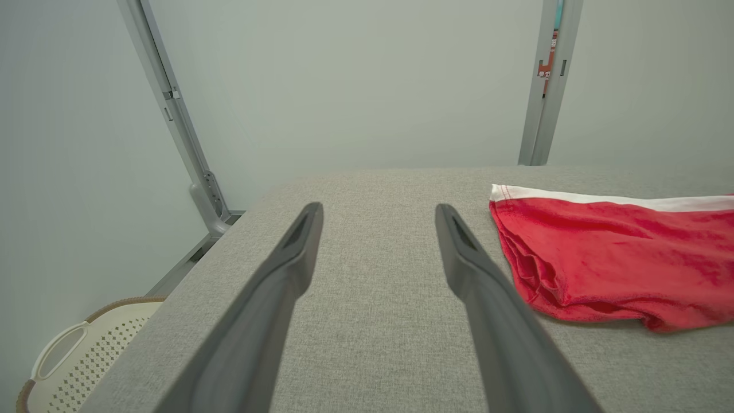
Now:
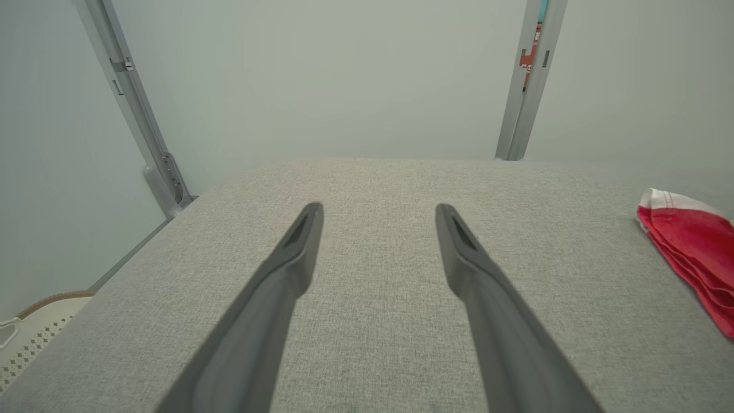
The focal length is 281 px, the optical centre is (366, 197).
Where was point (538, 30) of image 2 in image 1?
[554, 37]
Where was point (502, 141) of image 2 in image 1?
[524, 149]
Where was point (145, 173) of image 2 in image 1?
[191, 190]
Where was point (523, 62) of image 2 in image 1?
[541, 71]
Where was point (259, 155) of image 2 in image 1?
[292, 170]
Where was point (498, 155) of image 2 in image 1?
[520, 161]
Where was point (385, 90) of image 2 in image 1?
[409, 105]
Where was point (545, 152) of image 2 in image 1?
[568, 156]
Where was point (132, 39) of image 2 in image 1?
[179, 71]
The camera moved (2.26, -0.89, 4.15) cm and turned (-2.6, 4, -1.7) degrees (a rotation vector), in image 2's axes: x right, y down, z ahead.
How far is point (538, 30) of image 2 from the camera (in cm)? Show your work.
In image 1: (554, 37)
Lens distortion: small
Corrected for the turn = (554, 37) rotated by (2.6, -4, 1.7) degrees = (536, 33)
Shift in y = 33 - 30 = 3 px, too small to triangulate
Estimated depth ≈ 58.6 cm
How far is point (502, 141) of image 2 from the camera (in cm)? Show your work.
In image 1: (524, 149)
Lens distortion: small
Corrected for the turn = (524, 149) rotated by (2.6, -4, 1.7) degrees = (502, 142)
Shift in y = 142 - 141 = 1 px, too small to triangulate
Estimated depth ≈ 72.1 cm
